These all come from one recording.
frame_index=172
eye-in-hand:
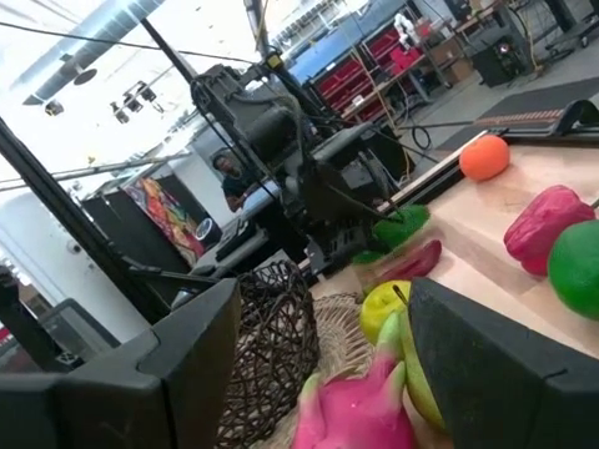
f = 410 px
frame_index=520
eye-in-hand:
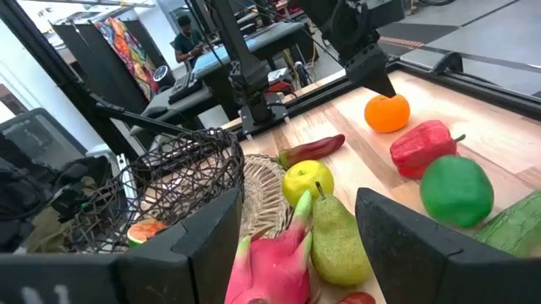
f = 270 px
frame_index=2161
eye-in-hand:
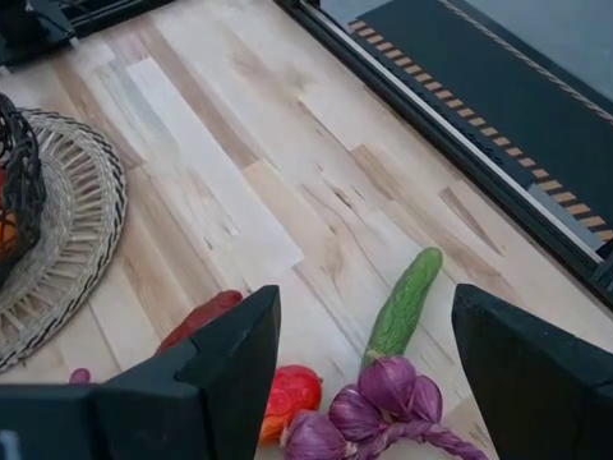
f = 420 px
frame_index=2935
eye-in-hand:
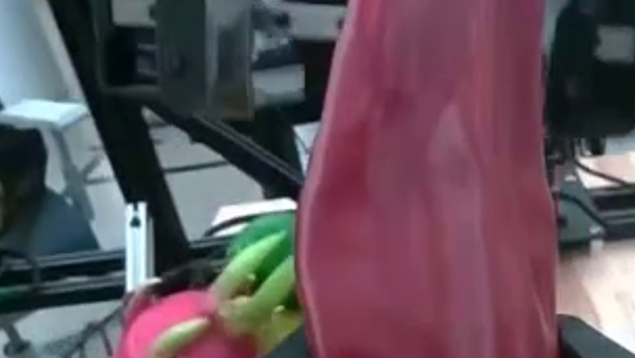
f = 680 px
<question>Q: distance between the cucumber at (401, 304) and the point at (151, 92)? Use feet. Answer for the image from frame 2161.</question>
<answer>The real-world distance between the cucumber at (401, 304) and the point at (151, 92) is approximately 1.5ft.</answer>
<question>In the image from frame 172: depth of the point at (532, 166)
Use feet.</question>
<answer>Measured from the camera, the point at (532, 166) is 2.0ft away.</answer>
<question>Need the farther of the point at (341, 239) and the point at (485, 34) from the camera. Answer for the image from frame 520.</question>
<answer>Of the pair the point at (341, 239) and the point at (485, 34), the one farther out is the point at (485, 34).</answer>
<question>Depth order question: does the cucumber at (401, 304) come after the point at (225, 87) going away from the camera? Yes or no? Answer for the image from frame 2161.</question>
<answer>No.</answer>
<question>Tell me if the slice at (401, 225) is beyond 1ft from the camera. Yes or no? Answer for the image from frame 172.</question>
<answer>Yes.</answer>
